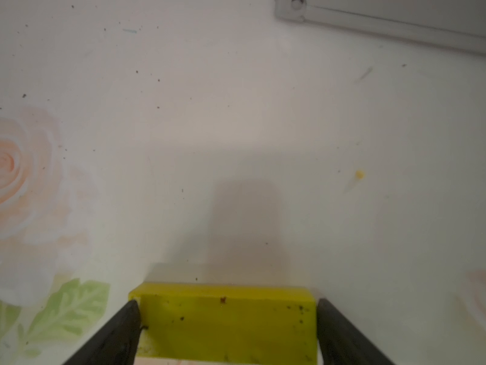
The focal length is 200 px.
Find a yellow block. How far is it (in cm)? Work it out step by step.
Location: (229, 323)
Opposite edges: (142, 321), (316, 327)
Apparent size = √((316 − 142)² + (327 − 321)²) = 174 px
Actual size ≈ 7.6 cm
Distance = focal length × actual size ÷ apparent size = 200 × 7.6 ÷ 174 = 8.7 cm
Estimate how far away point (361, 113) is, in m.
0.108
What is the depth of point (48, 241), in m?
0.121
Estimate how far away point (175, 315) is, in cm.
9.1
